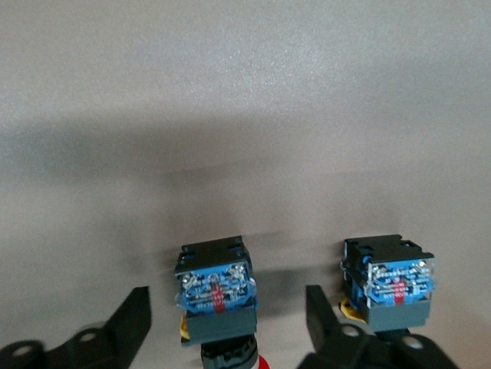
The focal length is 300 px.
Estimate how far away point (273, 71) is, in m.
0.13
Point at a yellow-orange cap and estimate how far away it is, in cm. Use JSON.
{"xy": [350, 310], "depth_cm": 15.3}
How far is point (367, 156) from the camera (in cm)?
14.6
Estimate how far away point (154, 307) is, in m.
0.15
